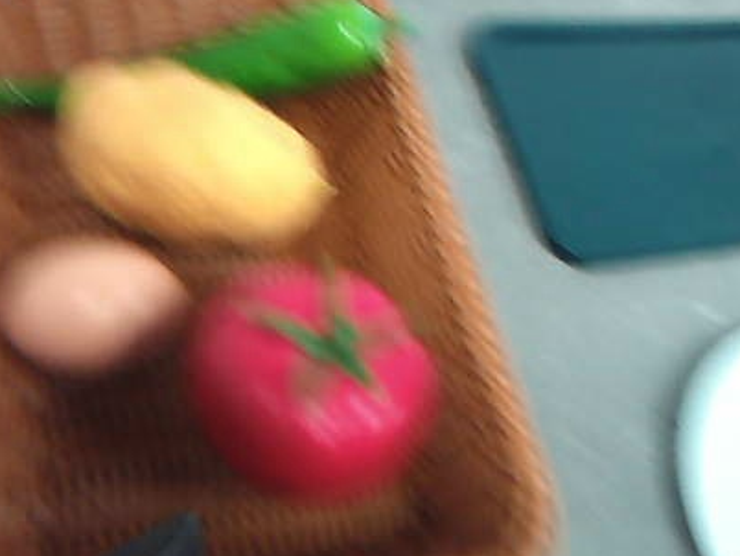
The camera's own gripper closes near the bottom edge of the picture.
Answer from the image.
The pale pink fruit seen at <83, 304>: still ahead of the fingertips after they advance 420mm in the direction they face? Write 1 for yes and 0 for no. 0
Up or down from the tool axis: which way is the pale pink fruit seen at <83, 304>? down
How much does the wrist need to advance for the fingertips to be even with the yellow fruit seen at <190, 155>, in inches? 8.2
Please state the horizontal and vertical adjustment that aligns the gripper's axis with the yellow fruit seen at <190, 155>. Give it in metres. left: 0.114; up: 0.023
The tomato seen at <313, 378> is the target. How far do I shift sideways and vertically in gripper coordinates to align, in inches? left: 2.3; down: 1.5
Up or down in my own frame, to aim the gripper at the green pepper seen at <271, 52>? up
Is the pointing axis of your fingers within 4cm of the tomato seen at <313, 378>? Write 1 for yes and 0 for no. 0
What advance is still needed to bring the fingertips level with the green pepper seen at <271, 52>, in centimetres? 27.2
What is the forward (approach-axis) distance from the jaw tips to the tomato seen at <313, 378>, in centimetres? 14.1
